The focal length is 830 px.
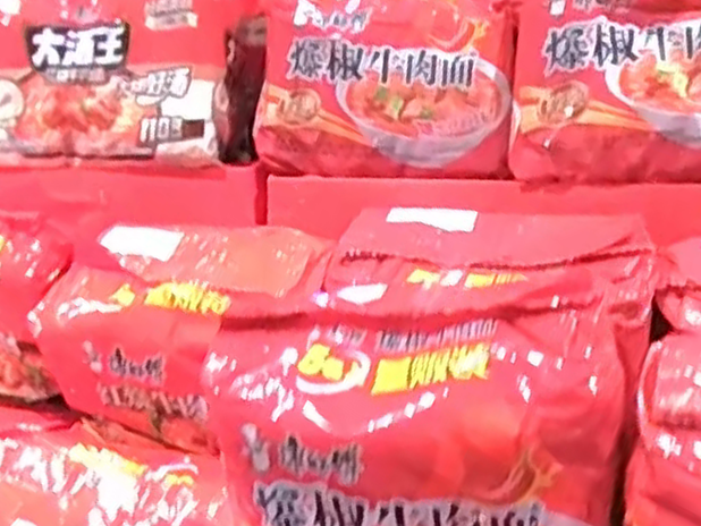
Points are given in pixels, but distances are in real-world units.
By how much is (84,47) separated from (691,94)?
0.442 meters

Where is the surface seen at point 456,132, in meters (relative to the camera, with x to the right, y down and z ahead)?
(0.077, -0.096, 0.621)

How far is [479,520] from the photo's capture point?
38.9cm

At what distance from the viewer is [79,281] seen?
0.575 metres

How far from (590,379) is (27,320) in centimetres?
39.0

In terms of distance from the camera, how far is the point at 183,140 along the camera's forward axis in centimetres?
64.1

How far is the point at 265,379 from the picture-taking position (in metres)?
0.406

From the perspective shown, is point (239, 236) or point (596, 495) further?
point (239, 236)

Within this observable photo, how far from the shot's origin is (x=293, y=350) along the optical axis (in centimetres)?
41.4

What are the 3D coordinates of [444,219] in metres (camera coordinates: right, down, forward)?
(0.066, -0.031, 0.600)

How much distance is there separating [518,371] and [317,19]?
1.178 feet

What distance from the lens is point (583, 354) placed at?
0.369m

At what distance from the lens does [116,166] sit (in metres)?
0.666

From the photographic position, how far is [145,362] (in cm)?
53.0

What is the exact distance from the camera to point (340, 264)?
0.561 metres

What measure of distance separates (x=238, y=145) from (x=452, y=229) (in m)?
0.236

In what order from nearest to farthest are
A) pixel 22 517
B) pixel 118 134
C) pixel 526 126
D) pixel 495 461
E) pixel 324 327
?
pixel 495 461, pixel 324 327, pixel 22 517, pixel 526 126, pixel 118 134

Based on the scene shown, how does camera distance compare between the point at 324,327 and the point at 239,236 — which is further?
the point at 239,236

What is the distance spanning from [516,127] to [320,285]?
189 mm

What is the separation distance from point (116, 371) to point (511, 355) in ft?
0.930

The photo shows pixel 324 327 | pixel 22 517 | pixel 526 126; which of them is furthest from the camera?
pixel 526 126

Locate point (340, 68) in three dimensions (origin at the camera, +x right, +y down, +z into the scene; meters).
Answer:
(-0.008, -0.143, 0.623)
